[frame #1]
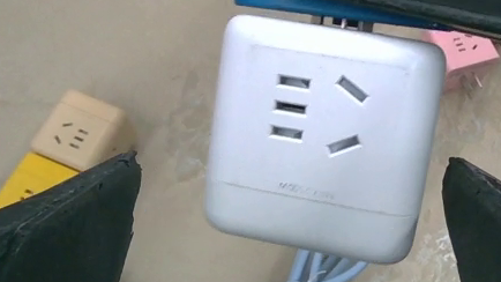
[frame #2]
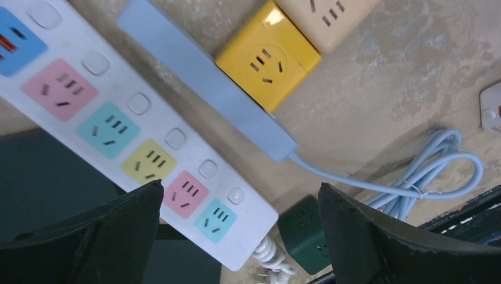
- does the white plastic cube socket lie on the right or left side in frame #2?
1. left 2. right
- 2
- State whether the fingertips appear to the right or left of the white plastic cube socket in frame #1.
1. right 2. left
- 2
